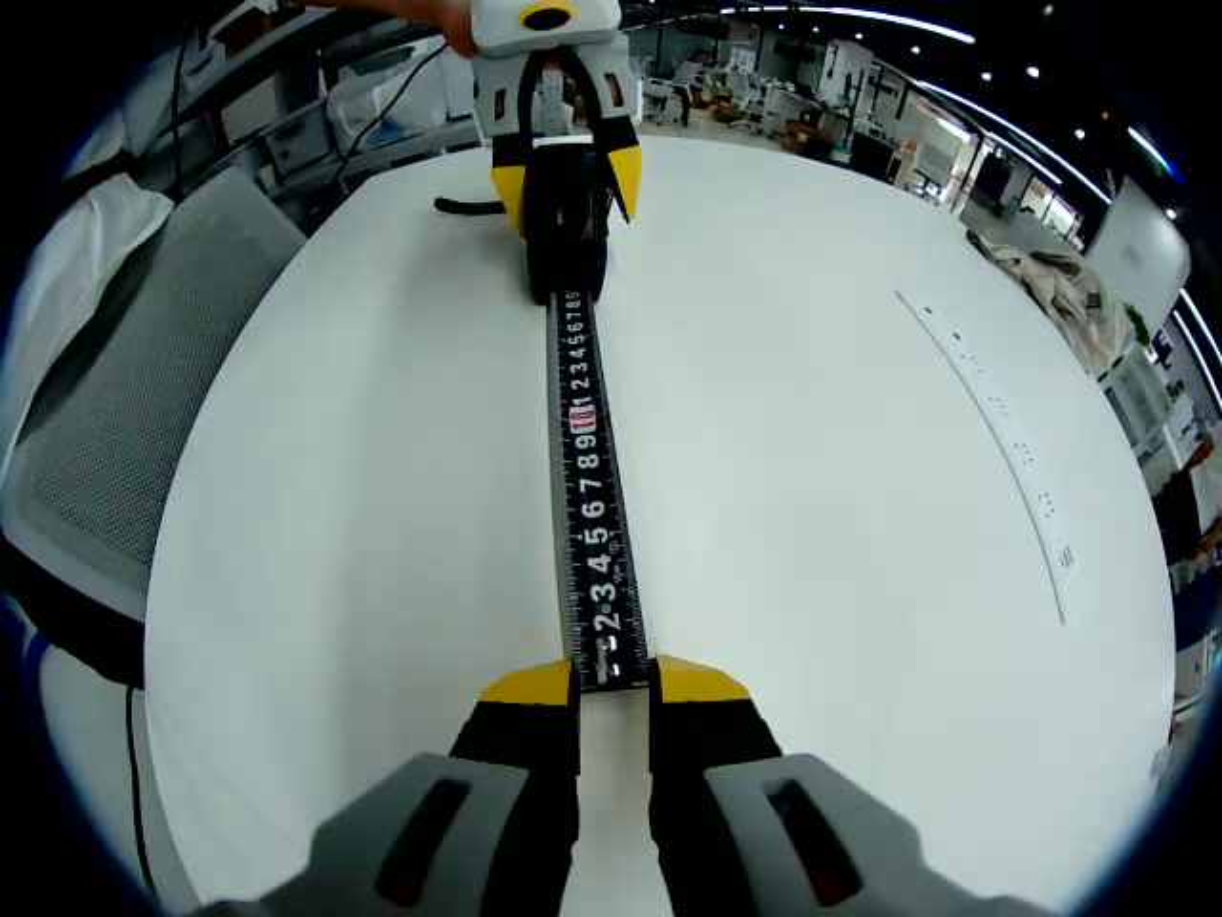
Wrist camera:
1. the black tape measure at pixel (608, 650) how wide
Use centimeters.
2.3
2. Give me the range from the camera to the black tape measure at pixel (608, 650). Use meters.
0.115
